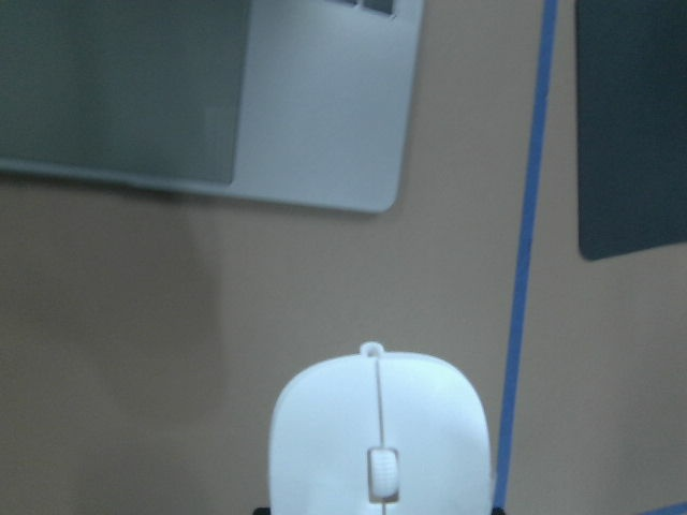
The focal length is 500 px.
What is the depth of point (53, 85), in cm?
20.3
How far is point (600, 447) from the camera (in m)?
0.345
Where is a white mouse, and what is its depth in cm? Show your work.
Pixel: (380, 433)
Opposite edges: (272, 428), (486, 428)
Apparent size = 486 − 272 = 214 px
Physical size ≈ 5.3 cm
Distance = focal length × physical size ÷ apparent size = 500 × 5.3 ÷ 214 = 12.4 cm
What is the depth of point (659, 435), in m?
0.365
